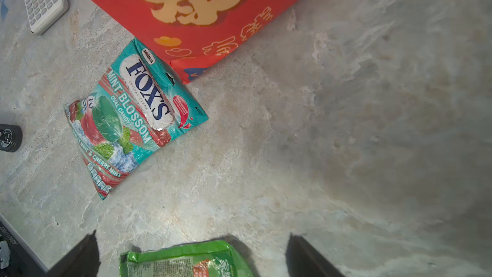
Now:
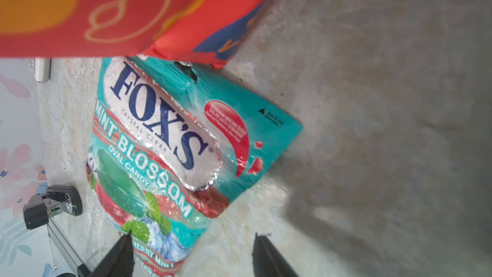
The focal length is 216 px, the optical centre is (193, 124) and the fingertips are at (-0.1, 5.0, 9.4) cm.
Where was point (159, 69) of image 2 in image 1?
[156, 72]
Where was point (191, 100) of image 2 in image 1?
[168, 92]
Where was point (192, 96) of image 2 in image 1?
[169, 90]
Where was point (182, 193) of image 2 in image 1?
[148, 131]
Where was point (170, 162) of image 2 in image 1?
[147, 114]
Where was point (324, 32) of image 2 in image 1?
[224, 89]
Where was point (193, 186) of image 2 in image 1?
[156, 128]
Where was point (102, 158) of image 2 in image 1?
[102, 101]
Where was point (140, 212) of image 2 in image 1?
[113, 138]
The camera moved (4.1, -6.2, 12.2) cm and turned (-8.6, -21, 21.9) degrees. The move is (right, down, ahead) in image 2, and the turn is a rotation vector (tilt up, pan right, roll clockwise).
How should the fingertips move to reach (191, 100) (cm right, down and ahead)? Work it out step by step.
Same point in image 1: (168, 92)
Lens distortion: small, but non-square pixels can throw off triangulation
Estimated depth ≈ 11.1 cm
Right of the camera = (x - centre x) * depth / focal length = (191 - 193) * 11.1 / 216 = -0.1 cm
Down from the camera = (y - centre y) * depth / focal length = (100 - 124) * 11.1 / 216 = -1.2 cm
Offset = (right, down, depth) - fingertips = (-0.1, -1.2, 11.1) - (-0.1, 5.0, 9.4) = (0.0, -6.2, 1.7) cm
Would closing now pinch that exact spot? no
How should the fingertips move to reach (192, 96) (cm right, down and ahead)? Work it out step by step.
Same point in image 1: (169, 90)
Lens distortion: small
Without the rotation = (169, 90) rotated by (8.6, 21, -21.9) degrees = (230, 52)
Shift in y = 52 - 96 = -44 px
Pixels from centre = 52 - 124 = -72 px
Depth = (focal length * move down - pixels from centre * move ahead) / shift = (216 * (-6.2) - (-72) * 12.2) / (-44) = (-1339.2 - (-878.4)) / (-44) = -460.8 / (-44) = 10.5 cm
Right of the camera = (x - centre x) * depth / focal length = (192 - 193) * 10.5 / 216 = 0.0 cm
Down from the camera = (y - centre y) * depth / focal length = (96 - 124) * 10.5 / 216 = -1.4 cm
Offset = (right, down, depth) - fingertips = (0.0, -1.4, 10.5) - (-0.1, 5.0, 9.4) = (0.1, -6.4, 1.1) cm
Would closing now pinch that exact spot? no
